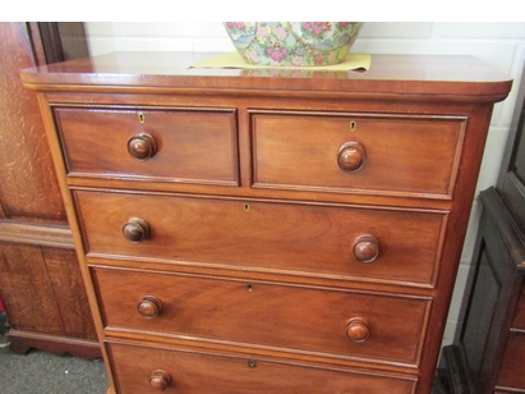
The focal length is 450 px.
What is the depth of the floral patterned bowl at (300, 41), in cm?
93.2
